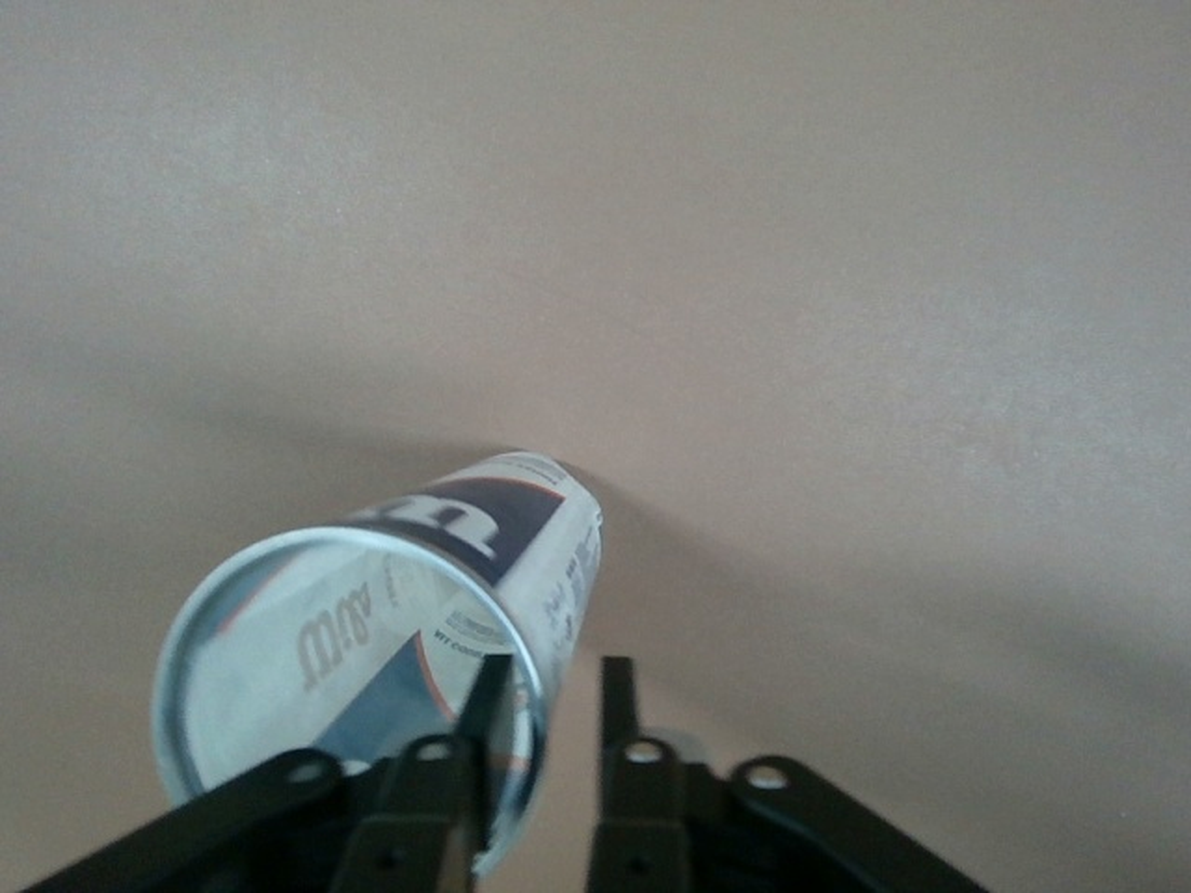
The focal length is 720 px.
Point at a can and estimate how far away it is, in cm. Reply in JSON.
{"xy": [341, 637], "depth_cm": 20.1}
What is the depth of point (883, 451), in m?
0.324
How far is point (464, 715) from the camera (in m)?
0.134
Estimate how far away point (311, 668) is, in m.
0.183
